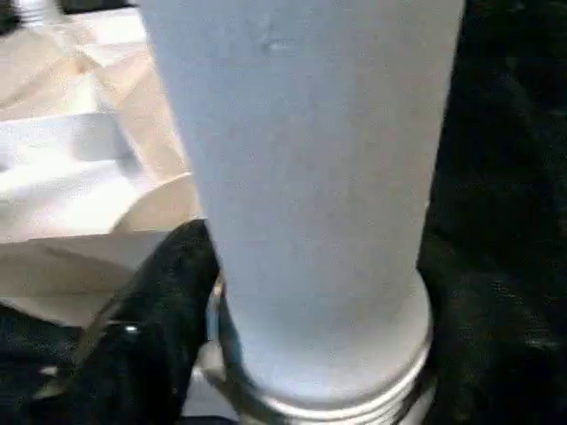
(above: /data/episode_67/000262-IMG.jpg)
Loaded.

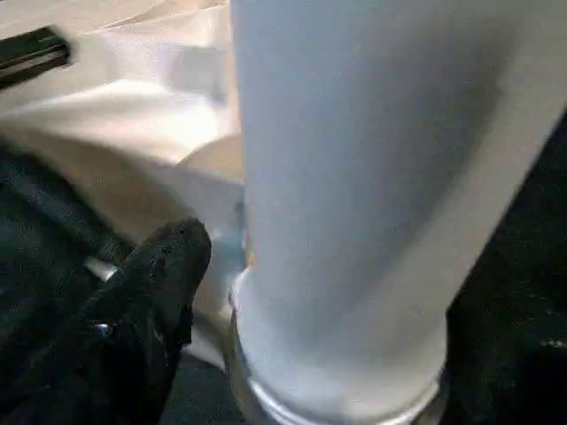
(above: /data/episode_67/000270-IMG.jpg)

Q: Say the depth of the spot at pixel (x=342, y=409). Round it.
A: 0.08 meters
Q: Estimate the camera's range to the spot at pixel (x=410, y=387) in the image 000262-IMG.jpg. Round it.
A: 0.08 meters
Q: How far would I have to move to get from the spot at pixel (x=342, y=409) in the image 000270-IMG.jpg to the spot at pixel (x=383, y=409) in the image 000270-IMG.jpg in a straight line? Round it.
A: 0.01 meters
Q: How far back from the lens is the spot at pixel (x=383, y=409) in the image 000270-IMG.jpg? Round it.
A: 0.08 meters
